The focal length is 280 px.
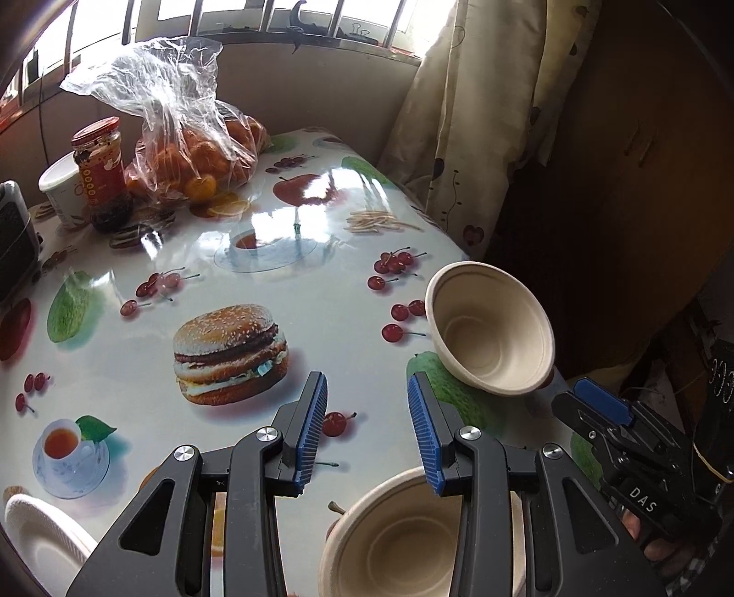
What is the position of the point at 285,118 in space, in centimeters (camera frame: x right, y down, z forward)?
(-16.5, -39.4, 47.2)

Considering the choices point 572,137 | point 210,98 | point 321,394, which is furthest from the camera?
point 572,137

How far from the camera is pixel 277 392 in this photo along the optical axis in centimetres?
19.3

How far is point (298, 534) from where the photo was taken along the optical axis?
13.5cm

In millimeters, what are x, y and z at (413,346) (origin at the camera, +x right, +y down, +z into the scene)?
(43, 33, 246)

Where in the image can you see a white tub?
(60, 188)

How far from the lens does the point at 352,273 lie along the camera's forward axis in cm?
28.1

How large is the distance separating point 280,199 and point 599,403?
1.319 ft

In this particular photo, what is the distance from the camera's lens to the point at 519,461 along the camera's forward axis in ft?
0.21

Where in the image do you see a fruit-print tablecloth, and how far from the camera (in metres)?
(285, 221), 0.308 metres

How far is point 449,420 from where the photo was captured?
0.09 m

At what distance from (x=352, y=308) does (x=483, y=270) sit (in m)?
0.13

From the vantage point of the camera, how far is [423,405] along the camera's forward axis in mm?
95

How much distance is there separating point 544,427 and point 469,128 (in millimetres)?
462

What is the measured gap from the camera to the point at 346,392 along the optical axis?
0.680ft

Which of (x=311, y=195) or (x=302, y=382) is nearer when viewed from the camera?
(x=302, y=382)

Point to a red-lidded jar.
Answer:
[101,170]

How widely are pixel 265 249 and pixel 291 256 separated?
0.03 m

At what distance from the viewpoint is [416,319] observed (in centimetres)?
26.4
